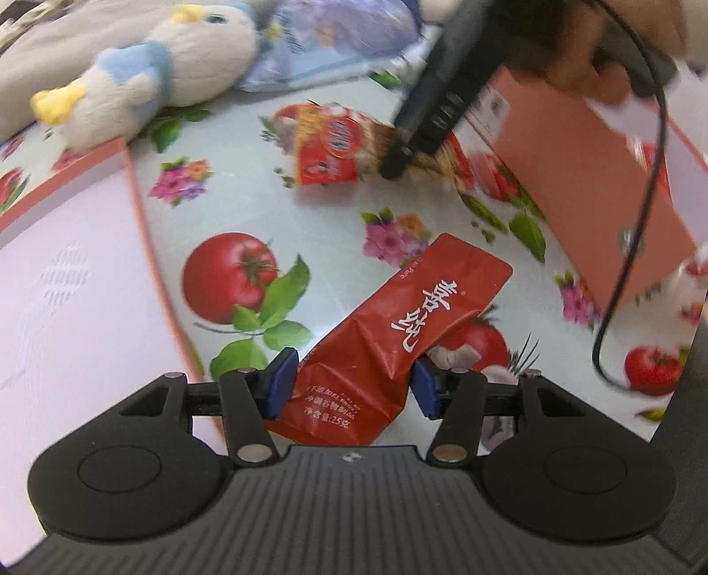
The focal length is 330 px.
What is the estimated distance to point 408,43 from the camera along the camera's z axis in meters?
0.328

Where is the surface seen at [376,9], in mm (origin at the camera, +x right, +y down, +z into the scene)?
(27, -316, 293)

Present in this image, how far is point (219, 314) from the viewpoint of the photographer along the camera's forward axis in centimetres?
19.8

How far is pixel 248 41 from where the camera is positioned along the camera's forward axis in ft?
0.854

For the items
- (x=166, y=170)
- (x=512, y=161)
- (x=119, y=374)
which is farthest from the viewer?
(x=512, y=161)

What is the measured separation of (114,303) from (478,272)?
0.228 metres

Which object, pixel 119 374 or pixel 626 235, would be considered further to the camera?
pixel 626 235

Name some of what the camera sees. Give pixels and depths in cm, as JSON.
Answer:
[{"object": "floral tablecloth", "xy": [309, 212], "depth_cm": 24.4}, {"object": "crumpled red sachet", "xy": [389, 336], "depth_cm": 12.7}]

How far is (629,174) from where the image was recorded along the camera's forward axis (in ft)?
0.564

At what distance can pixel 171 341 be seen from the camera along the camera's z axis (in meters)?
0.182

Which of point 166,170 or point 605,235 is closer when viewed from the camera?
point 605,235

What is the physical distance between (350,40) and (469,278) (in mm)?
340

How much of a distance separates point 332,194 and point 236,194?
0.075m

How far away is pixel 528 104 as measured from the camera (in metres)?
0.243

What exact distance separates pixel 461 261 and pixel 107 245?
0.248 meters

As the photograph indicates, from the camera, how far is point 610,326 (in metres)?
0.229

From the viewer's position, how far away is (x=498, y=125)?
0.953ft

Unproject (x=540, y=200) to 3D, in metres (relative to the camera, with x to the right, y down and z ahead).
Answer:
(0.179, -0.074, 0.276)
